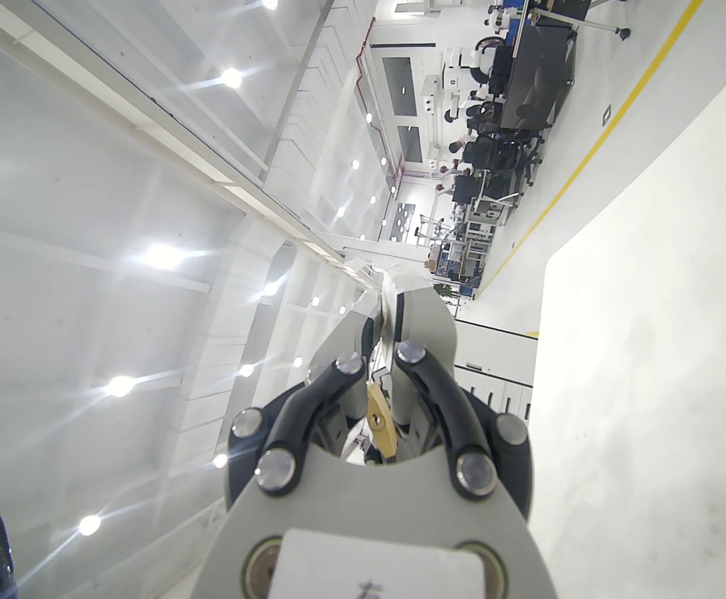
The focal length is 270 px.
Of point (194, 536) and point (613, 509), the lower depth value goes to point (613, 509).
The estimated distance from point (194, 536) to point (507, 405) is 4.88 m.
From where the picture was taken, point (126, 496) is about 2.86 m away.
